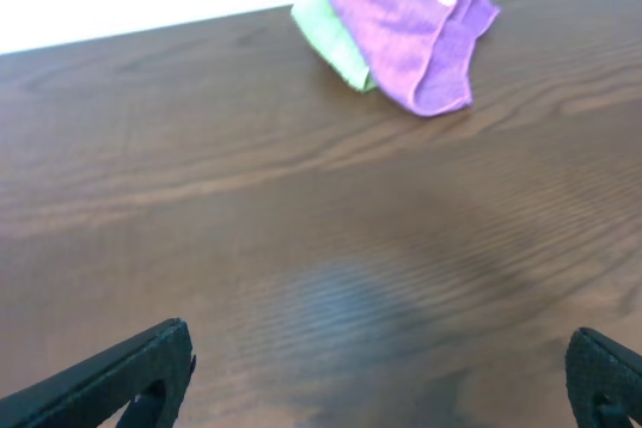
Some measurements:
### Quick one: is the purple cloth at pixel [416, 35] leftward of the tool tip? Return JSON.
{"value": false}

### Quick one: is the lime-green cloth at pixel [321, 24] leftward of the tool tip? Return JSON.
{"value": true}

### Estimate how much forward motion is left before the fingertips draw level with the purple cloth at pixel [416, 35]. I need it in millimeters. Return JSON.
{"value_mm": 327}

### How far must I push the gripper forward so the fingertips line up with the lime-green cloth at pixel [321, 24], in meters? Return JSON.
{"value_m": 0.363}

